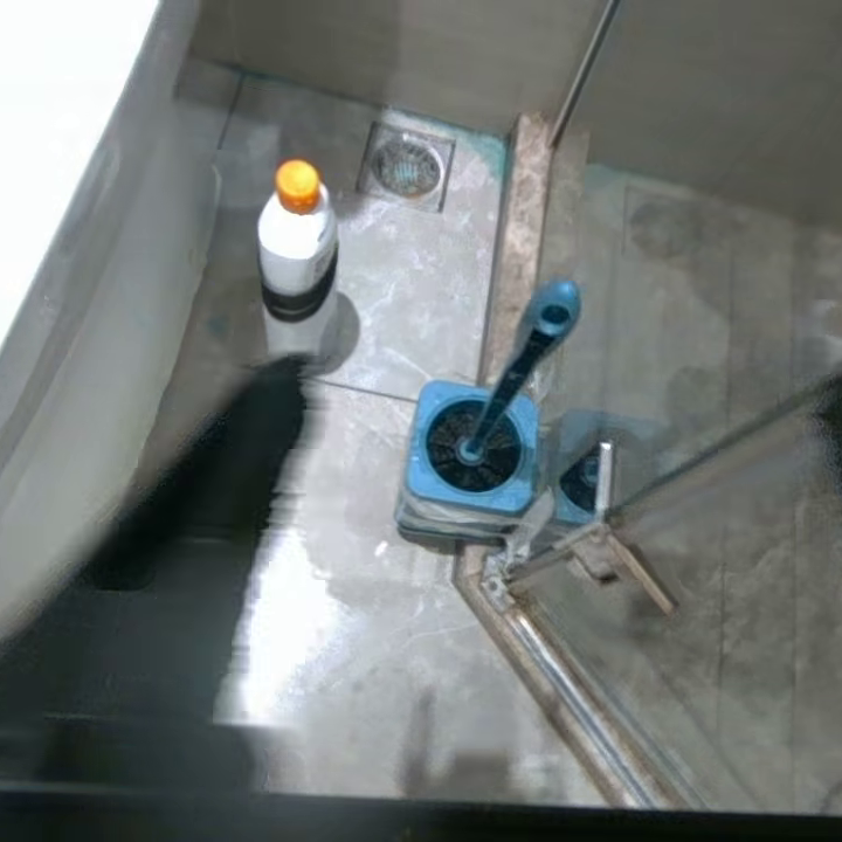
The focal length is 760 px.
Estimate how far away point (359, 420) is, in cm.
76.7
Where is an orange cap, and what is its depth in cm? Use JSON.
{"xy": [298, 183], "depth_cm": 52.9}
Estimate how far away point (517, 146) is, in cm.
86.9
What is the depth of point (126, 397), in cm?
62.7
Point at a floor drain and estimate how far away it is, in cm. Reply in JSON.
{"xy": [407, 156], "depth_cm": 86.5}
